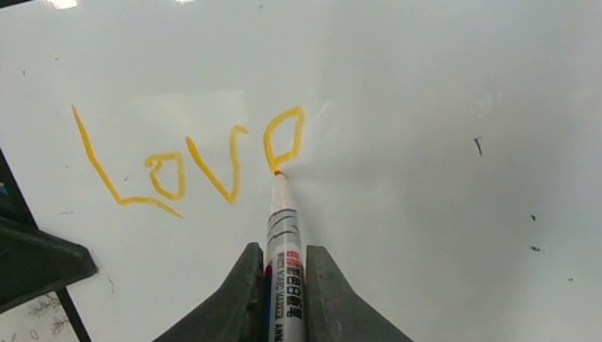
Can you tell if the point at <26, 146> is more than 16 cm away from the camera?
yes
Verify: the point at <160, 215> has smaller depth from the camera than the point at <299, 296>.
no
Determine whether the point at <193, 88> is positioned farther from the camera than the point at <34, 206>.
no
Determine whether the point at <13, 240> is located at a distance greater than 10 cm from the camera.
yes
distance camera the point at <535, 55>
18.5 cm
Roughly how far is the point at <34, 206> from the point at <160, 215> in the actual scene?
5.6 cm
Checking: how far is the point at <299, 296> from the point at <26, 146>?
15.8 cm
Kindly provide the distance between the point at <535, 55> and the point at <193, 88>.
11.7 cm
